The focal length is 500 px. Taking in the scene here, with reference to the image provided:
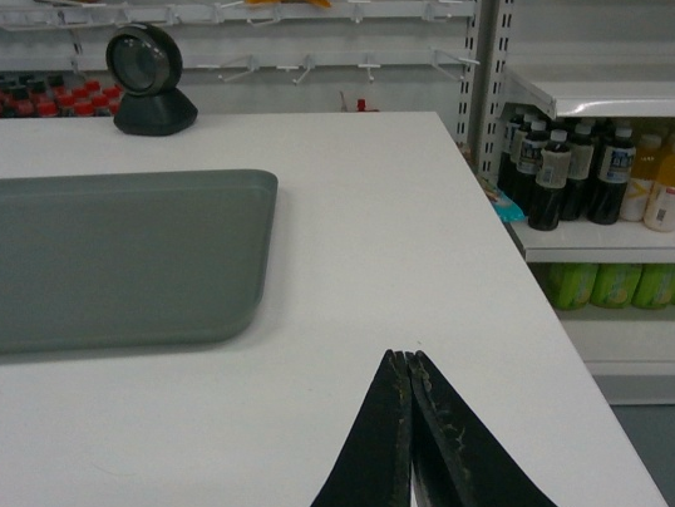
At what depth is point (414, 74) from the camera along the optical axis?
118.0cm

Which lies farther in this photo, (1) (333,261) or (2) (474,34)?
(2) (474,34)

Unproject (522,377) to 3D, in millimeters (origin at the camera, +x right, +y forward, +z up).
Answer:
(107, 287, -72)

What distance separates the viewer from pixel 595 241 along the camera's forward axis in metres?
1.02

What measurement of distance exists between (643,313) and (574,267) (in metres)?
0.23

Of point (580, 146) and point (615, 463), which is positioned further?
point (580, 146)

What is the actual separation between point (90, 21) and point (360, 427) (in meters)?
1.28

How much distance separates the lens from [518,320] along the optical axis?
33.1 cm

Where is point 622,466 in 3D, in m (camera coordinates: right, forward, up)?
(0.136, 0.235, -0.102)

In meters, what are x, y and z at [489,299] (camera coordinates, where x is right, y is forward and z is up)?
(0.108, 0.354, -0.032)

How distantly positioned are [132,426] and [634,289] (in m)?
1.26

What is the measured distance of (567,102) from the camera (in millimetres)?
851

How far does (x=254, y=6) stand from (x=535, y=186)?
2.344ft

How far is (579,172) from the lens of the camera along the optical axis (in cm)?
105.1

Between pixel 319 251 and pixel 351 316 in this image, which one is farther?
pixel 319 251

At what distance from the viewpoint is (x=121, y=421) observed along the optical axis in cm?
26.7

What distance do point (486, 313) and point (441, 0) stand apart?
966mm

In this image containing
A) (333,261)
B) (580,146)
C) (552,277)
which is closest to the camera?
(333,261)

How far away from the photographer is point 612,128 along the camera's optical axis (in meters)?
1.03

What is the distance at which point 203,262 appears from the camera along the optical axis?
0.39 metres

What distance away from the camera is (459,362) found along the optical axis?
299 mm

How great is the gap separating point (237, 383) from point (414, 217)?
0.796ft

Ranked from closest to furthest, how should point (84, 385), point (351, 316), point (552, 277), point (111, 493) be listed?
point (111, 493), point (84, 385), point (351, 316), point (552, 277)
